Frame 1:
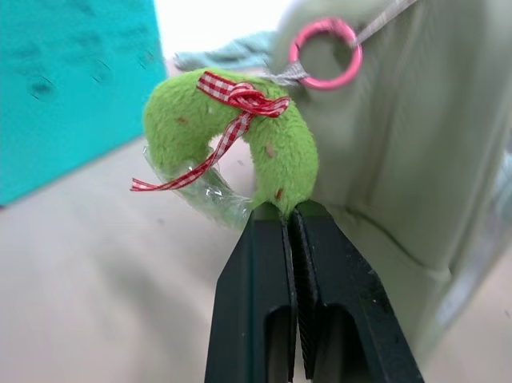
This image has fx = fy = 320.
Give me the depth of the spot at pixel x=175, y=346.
151 mm

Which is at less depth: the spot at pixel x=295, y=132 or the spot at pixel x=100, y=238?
the spot at pixel x=295, y=132

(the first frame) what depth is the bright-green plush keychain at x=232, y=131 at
99 mm

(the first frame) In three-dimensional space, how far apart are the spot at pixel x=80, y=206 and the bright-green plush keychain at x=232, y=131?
198 mm

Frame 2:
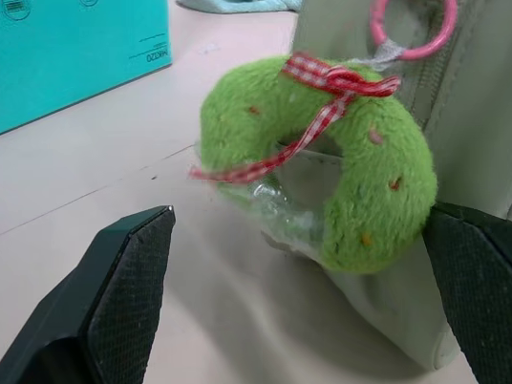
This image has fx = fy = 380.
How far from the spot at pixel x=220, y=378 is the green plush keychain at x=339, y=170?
90 mm

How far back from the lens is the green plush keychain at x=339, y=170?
106 mm

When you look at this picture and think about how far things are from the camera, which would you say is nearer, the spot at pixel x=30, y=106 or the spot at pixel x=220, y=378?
the spot at pixel x=220, y=378

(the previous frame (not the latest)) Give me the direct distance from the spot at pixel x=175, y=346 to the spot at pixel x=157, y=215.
107 mm

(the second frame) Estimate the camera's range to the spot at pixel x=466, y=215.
83 mm

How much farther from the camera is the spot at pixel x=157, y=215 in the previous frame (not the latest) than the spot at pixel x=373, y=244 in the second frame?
139 mm

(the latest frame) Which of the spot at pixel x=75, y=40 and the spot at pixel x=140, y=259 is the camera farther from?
the spot at pixel x=75, y=40

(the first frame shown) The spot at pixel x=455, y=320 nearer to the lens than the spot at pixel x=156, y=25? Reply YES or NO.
YES

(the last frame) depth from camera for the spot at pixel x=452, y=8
94 mm

